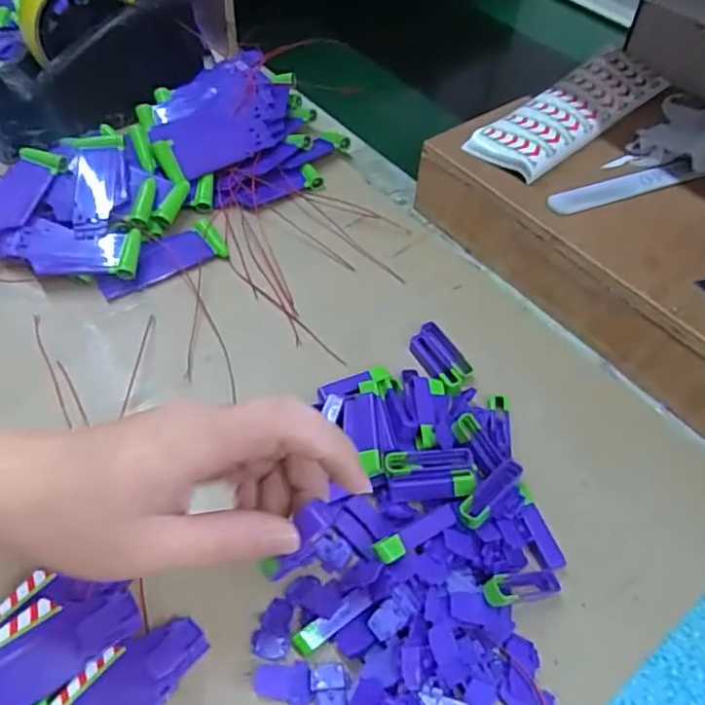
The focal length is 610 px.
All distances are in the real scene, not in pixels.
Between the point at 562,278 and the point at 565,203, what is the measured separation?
0.160 ft

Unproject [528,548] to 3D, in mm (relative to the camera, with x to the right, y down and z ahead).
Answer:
(90, 100, 310)

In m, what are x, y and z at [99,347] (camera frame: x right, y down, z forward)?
(-0.161, -0.003, 0.387)

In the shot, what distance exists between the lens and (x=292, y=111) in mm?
531

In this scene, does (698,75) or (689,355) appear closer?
(689,355)

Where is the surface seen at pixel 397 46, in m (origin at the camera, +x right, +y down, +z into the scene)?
(0.064, -0.430, 0.851)

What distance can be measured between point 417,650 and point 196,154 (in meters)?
0.368

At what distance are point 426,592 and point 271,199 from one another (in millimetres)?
311

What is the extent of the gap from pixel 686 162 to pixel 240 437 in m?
0.380

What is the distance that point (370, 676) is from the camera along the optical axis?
0.267 meters

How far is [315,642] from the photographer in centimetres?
28.0

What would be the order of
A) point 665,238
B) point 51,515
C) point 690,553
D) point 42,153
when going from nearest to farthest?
point 51,515 < point 690,553 < point 665,238 < point 42,153

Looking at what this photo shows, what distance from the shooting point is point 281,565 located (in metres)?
0.301

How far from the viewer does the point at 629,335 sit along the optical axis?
0.372 m

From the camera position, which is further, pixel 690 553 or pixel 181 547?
pixel 690 553

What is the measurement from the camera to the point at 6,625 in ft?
0.893

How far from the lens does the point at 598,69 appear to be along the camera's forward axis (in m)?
0.465

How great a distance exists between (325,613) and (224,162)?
0.333 metres

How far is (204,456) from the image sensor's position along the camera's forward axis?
0.214 metres

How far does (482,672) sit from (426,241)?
29.1cm

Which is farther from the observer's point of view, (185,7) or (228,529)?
(185,7)

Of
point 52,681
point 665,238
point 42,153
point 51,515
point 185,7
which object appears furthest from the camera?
point 185,7

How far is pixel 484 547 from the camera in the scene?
0.296 m
